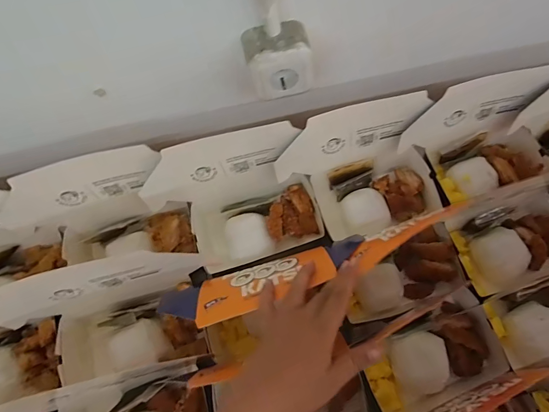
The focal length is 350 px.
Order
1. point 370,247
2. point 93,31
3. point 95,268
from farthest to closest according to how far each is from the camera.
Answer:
point 93,31, point 95,268, point 370,247

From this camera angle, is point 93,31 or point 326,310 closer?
point 326,310

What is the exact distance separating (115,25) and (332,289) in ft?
1.597

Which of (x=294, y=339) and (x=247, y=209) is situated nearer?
(x=294, y=339)

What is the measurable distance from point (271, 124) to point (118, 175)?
0.222 m

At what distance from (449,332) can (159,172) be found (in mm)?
466

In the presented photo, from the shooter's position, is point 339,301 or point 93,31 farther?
point 93,31

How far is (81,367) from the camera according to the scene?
0.533 metres

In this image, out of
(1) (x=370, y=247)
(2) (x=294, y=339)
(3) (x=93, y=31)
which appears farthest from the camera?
(3) (x=93, y=31)

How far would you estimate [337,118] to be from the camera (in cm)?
50.7

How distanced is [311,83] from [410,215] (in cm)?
27.3

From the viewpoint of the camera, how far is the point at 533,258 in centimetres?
49.2

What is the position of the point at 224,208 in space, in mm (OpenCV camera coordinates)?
(-79, 5, 613)

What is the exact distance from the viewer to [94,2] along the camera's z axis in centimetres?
53.1

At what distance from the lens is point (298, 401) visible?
12.40 inches

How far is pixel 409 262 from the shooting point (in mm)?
541

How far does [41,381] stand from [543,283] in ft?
2.364

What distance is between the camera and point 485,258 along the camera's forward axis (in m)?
0.524

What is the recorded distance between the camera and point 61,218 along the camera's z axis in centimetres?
58.9

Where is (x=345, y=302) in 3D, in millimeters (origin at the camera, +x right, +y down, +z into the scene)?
(76, 99, 355)

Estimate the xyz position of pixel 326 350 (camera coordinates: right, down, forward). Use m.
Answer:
(0.053, 0.139, 0.332)

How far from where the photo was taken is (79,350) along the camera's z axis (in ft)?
1.774

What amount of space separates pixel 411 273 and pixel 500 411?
213 mm
